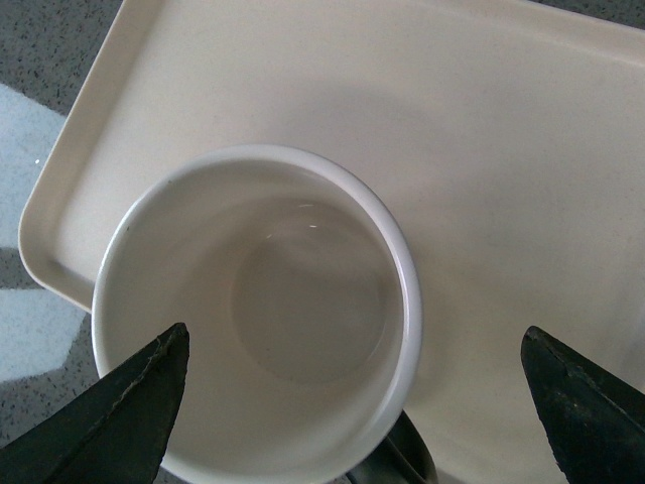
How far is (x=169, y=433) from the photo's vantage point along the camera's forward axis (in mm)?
90

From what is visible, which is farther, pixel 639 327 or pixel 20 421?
pixel 20 421

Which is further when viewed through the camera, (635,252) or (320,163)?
(635,252)

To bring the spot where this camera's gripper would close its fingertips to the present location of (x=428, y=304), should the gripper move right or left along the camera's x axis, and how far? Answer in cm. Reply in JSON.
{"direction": "right", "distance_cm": 4.0}

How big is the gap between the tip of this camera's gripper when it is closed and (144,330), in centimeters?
6.9

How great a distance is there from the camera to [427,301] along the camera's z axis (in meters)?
0.18

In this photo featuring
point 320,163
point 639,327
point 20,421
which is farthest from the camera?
point 20,421

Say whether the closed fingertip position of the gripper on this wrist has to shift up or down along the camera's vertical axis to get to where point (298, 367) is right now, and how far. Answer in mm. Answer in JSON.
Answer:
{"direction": "down", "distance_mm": 32}

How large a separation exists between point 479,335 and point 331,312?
66 millimetres

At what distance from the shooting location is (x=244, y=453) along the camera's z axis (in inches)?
4.50

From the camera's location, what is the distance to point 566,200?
6.96 inches

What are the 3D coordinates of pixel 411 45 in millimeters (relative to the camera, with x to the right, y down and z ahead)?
(45, -100, 200)

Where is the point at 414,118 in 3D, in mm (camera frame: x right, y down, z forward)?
(45, -62, 194)

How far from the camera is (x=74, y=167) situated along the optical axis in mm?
223

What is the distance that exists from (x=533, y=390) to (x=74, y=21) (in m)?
0.30

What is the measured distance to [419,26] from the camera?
0.20 meters

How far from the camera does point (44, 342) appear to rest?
21.6 cm

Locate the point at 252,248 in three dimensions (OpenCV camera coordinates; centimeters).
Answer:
(-3.4, 0.1, 19.4)

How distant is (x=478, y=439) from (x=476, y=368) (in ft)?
0.10

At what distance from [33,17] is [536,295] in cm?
32.9

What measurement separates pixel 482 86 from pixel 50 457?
0.21 meters

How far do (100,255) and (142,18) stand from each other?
137 millimetres

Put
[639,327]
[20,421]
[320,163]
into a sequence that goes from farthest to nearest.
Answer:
[20,421]
[639,327]
[320,163]

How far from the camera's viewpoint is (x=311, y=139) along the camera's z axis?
7.94 inches

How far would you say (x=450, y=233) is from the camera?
0.18 metres

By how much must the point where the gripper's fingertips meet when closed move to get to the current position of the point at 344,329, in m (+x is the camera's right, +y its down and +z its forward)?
(0.002, 0.015, 0.082)

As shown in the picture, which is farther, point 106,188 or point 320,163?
point 106,188
